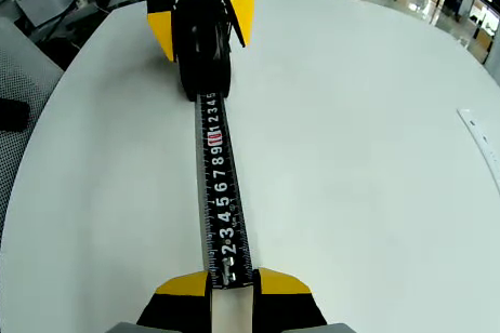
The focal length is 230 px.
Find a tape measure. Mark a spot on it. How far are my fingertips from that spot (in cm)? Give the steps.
Where the fingertips would meet: pixel (240, 263), depth ≈ 12.5 cm
Tape measure: pixel (224, 221), depth ≈ 13.2 cm
Forward = object depth - fingertip depth = 13.2 - 12.5 = 0.7 cm
Right of the fingertips ≈ -0.9 cm
Down from the fingertips ≈ -2.5 cm
Straight-line distance = √(forward² + right² + down²) = √(0.7² + (-0.9)² + (-2.5)²) = 2.7 cm
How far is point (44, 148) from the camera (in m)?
0.181
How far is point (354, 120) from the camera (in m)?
0.185
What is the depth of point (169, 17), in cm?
17.0
